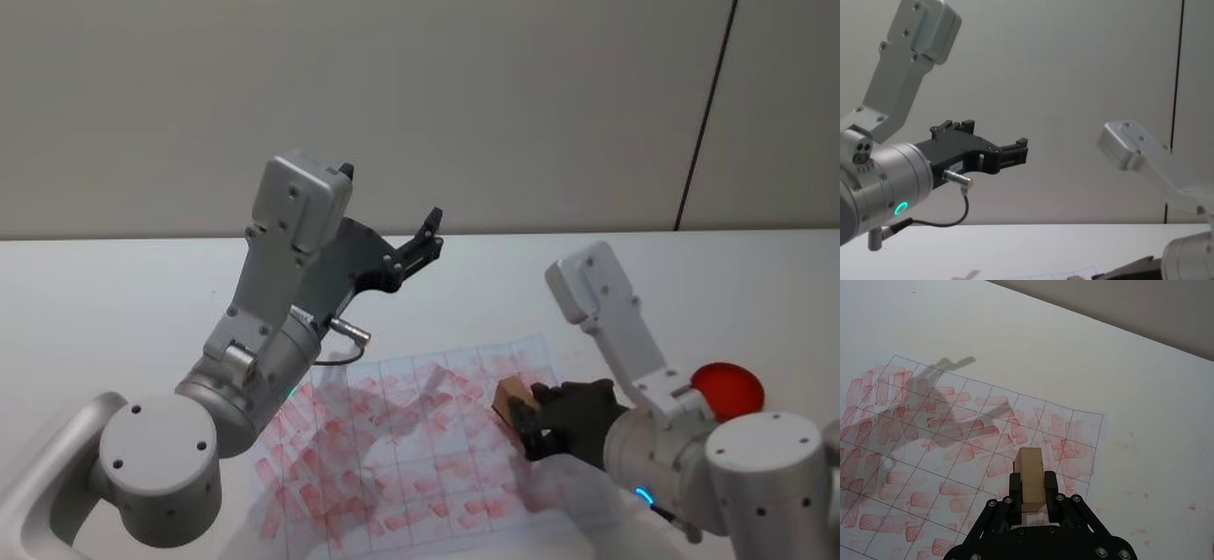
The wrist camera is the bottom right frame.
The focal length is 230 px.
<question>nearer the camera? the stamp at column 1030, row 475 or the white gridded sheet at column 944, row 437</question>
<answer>the stamp</answer>
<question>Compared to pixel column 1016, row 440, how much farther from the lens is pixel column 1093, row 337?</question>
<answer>7.1 cm</answer>
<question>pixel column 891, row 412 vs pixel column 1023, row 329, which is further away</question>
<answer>pixel column 1023, row 329</answer>
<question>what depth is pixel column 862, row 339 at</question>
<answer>30.0 cm</answer>
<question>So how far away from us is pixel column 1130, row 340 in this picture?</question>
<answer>31.0 cm</answer>
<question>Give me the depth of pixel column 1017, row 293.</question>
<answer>34.8 cm</answer>
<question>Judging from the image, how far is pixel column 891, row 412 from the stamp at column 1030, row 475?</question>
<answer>18.2 cm</answer>
